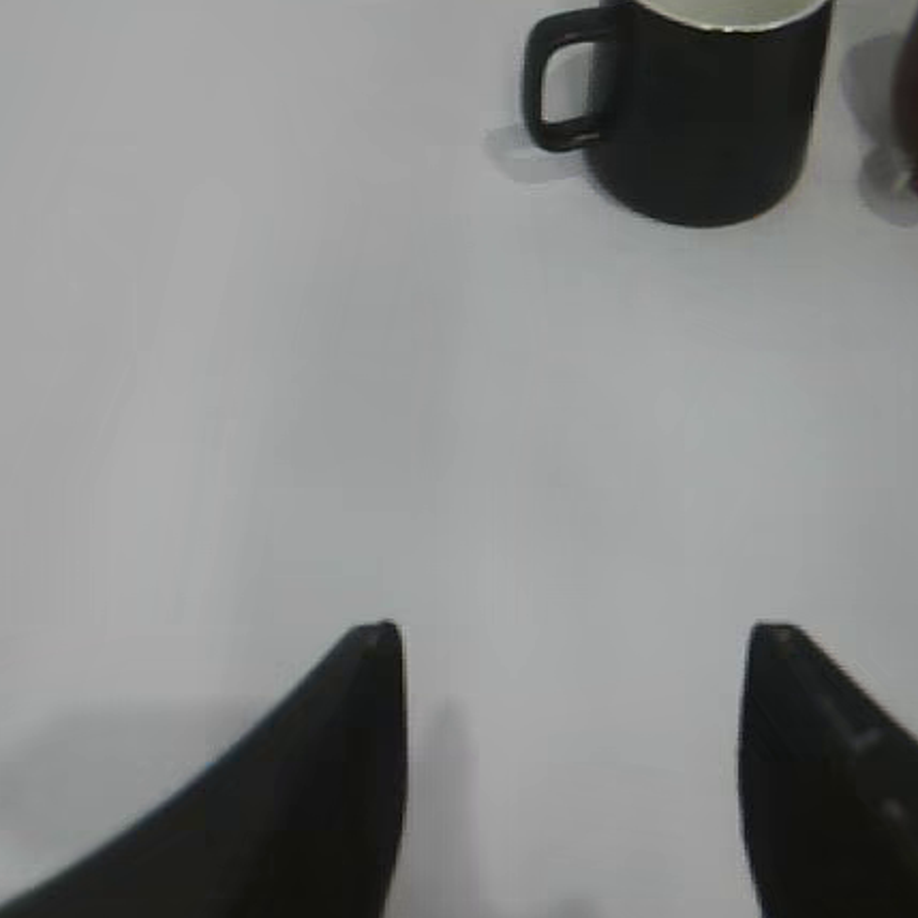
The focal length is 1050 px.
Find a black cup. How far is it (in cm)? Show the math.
Pixel: (707, 31)
Opposite edges: (523, 83), (818, 83)
Span in pixels = 818 - 523 = 295 px
Physical span ≈ 10.7 cm
Depth = focal length · physical span / span in pixels = 1050 · 10.7 / 295 = 38.1 cm
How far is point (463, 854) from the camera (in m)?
0.270
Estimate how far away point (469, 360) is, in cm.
36.8
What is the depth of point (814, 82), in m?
0.383
